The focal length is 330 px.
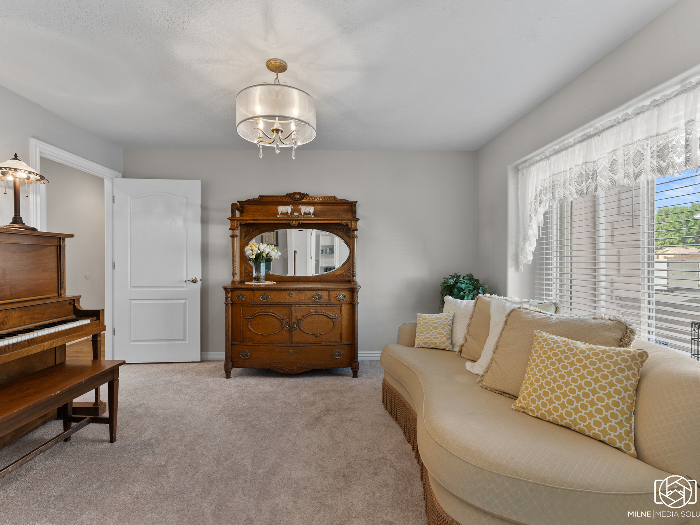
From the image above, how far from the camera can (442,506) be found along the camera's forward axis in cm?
134

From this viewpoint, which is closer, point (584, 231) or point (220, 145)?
point (584, 231)

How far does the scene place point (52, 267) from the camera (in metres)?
2.19

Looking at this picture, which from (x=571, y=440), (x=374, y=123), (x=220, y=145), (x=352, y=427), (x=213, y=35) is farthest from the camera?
(x=220, y=145)

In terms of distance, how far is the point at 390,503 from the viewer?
1.59 meters

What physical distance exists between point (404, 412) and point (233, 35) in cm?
249

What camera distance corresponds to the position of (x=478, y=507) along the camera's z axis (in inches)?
48.3

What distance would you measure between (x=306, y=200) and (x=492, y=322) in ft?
7.87

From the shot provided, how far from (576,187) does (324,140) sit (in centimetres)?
230

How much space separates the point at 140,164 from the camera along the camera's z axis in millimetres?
3728

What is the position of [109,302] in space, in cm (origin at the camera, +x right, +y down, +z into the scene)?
(-262, 44, 353)

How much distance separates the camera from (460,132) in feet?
10.9

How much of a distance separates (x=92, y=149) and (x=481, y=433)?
404cm

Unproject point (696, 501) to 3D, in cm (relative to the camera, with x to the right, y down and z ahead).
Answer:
(118, 82, 118)

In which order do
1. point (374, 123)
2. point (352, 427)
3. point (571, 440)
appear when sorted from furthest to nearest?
1. point (374, 123)
2. point (352, 427)
3. point (571, 440)

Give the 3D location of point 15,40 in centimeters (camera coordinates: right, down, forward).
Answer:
(-191, -127, 183)

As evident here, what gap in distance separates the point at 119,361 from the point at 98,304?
347cm

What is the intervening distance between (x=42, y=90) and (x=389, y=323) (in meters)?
3.73

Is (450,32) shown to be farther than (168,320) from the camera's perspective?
No

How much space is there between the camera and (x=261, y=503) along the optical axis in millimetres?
1568

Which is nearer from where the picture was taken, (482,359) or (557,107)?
(482,359)

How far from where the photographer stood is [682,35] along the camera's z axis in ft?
5.43

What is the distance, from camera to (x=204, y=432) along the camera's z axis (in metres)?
2.18
